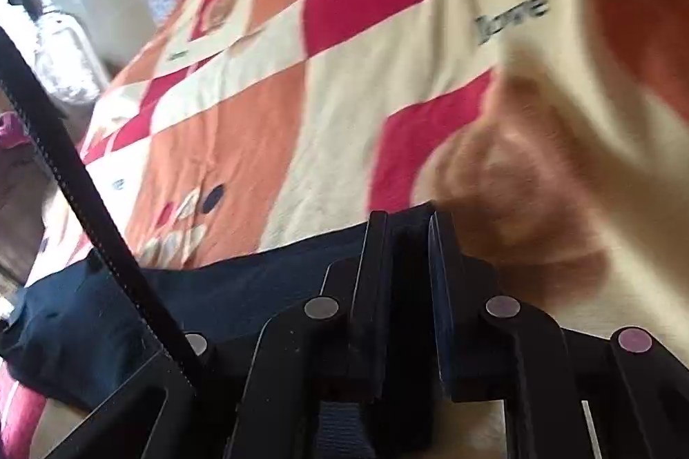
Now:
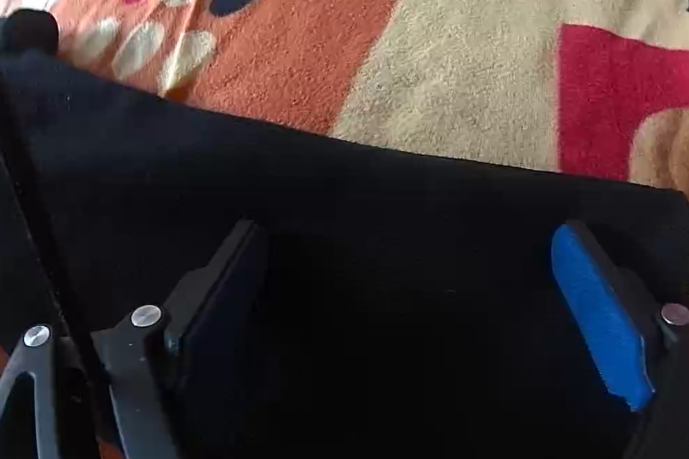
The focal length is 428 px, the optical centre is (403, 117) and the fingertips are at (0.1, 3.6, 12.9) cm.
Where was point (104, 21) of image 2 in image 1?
[149, 241]
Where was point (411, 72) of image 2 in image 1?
[295, 199]
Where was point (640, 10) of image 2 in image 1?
[444, 70]
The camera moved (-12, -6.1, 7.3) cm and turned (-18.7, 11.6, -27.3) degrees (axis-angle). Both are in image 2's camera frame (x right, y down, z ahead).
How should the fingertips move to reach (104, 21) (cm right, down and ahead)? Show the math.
In image 1: (149, 241)
Lens distortion: too large to triangulate
Estimated depth ≈ 20.6 cm
Right of the camera ≈ -17.9 cm
Down from the camera ≈ -5.8 cm
From the fingertips = (right, down, depth) − fingertips = (-17.9, -5.8, 20.6) − (0.1, 3.6, 12.9) = (-18.0, -9.4, 7.7) cm
Between the fingers? no
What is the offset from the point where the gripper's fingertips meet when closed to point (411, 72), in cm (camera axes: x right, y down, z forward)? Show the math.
In image 1: (295, 199)
Lens distortion: small
Without the rotation = (295, 199) rotated by (18.7, -11.6, 27.3) degrees = (203, -23)
Shift in x = 203 − 411 = -208 px
Pixels from centre = 203 − 403 = -200 px
Depth = (focal length × move right − pixels from centre × move ahead) / shift = (428 × (-12) − (-200) × 7.3) / (-208) = (-5136 − (-1460)) / (-208) = -3676 / (-208) = 17.7 cm
Right of the camera = (x − centre x) × depth / focal length = (411 − 403) × 17.7 / 428 = 0.3 cm
Down from the camera = (y − centre y) × depth / focal length = (72 − 117) × 17.7 / 428 = -1.9 cm
From the fingertips = (right, down, depth) − fingertips = (0.3, -1.9, 17.7) − (0.1, 3.6, 12.9) = (0.2, -5.5, 4.8) cm
Between the fingers? no
